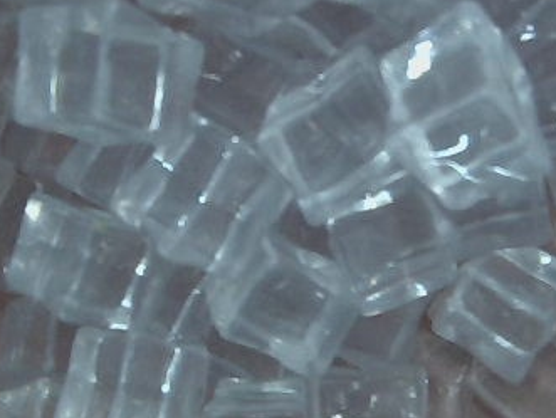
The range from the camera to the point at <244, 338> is 153 millimeters.
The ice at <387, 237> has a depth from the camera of 152 millimeters.
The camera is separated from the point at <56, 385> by 168 millimeters.
